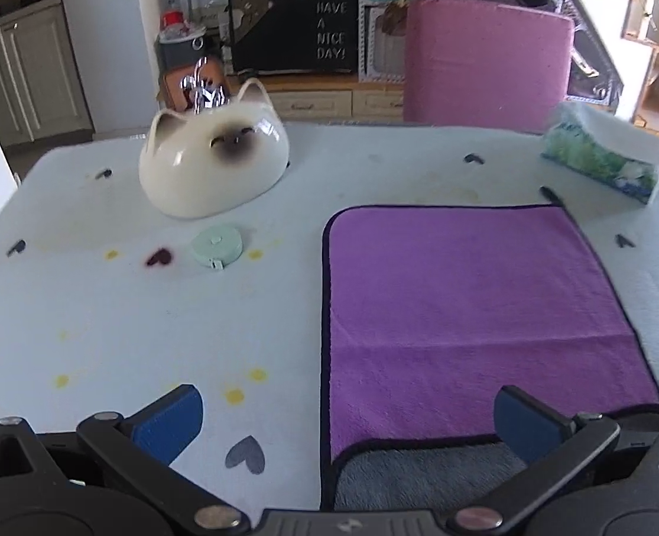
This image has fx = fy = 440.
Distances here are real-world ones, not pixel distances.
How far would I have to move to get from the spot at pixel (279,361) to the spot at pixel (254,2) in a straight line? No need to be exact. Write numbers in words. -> one hundred ninety-seven centimetres
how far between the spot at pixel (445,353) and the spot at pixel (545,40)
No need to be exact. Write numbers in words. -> one hundred eighty-one centimetres
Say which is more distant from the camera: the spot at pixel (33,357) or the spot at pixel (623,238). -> the spot at pixel (623,238)
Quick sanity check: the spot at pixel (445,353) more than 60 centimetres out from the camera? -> no
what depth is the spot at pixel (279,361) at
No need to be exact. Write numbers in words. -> thirty-four centimetres
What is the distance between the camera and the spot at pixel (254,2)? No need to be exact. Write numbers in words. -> one hundred seventy-seven centimetres
